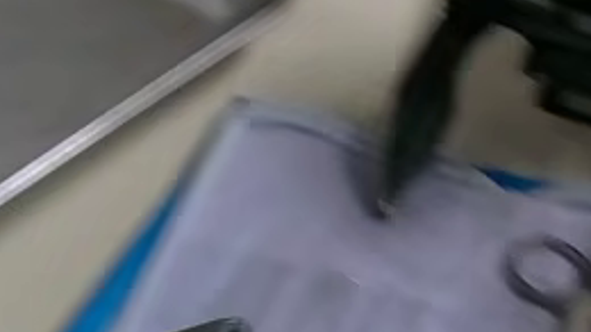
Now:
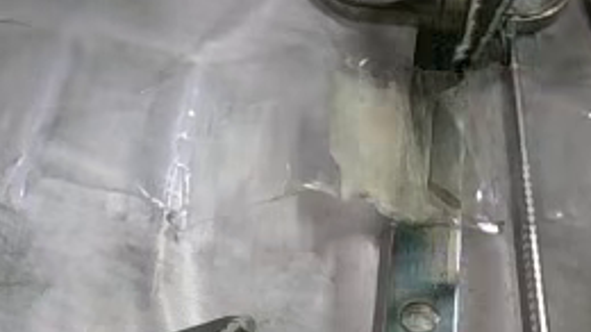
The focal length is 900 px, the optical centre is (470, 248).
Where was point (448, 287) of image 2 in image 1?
out of view
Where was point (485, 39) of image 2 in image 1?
out of view
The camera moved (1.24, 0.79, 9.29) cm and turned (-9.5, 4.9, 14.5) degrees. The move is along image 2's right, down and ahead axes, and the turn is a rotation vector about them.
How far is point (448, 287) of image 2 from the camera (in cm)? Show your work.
Same point in image 1: out of view, so can't triangulate
Depth by eye ≈ 10.9 cm
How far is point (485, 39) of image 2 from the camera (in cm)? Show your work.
Same point in image 1: out of view, so can't triangulate
Depth by eye ≈ 13.0 cm
